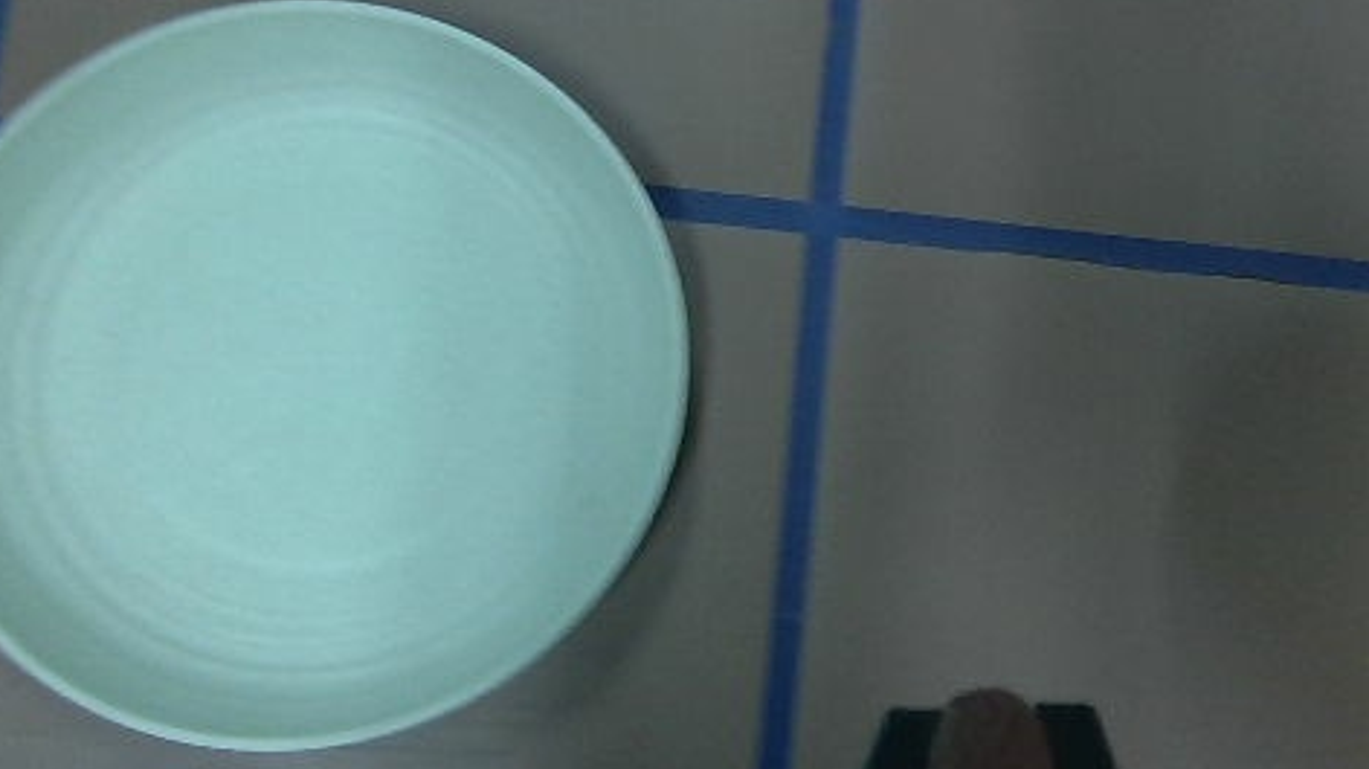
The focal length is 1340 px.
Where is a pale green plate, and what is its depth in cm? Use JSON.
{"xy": [311, 317], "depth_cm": 37.9}
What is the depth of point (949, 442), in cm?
40.5
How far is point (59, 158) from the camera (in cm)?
36.1
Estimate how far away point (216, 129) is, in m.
0.378
